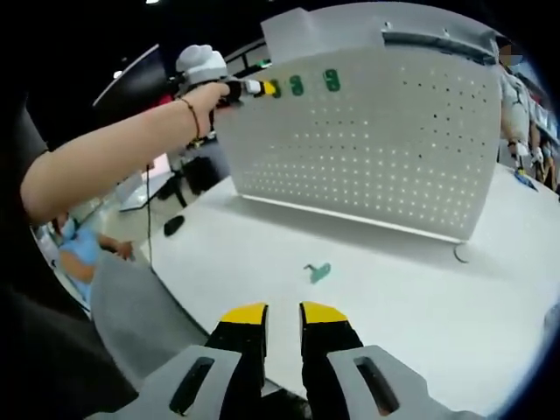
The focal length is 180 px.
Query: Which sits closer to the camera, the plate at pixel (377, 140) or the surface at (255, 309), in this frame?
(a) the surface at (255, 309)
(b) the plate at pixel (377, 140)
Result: a
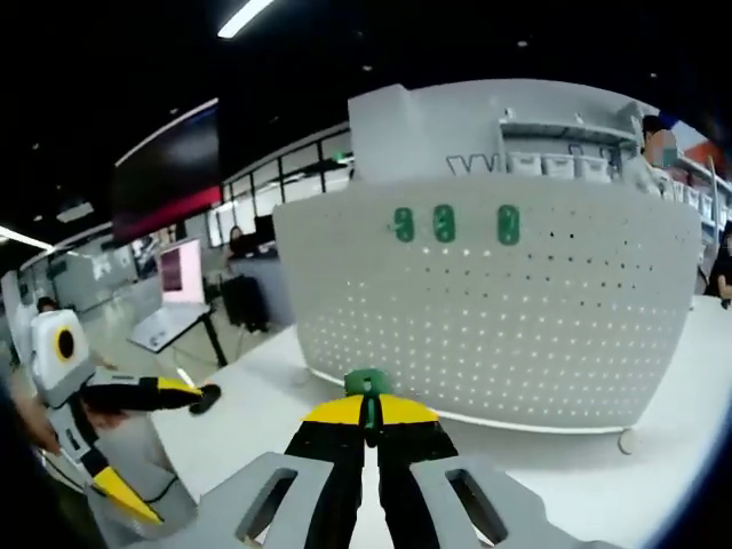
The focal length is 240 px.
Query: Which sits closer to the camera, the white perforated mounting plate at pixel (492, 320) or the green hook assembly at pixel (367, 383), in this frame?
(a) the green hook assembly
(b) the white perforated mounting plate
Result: a
